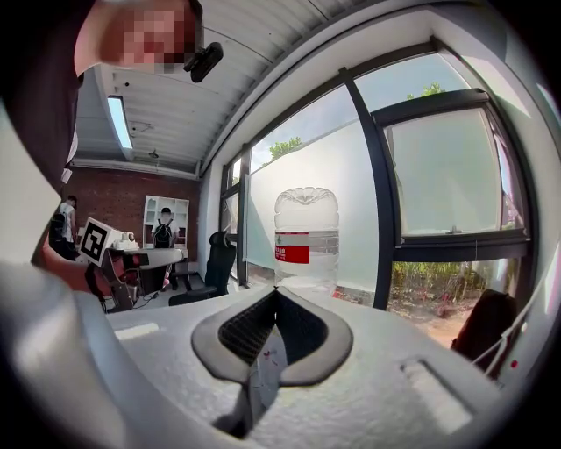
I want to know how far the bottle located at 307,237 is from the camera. ~39.7cm
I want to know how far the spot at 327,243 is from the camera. ~40.5cm
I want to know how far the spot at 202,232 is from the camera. ~256.8cm
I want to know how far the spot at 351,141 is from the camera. ~80.2cm
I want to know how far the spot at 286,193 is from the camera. ~45.7cm
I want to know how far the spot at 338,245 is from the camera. ~44.3cm
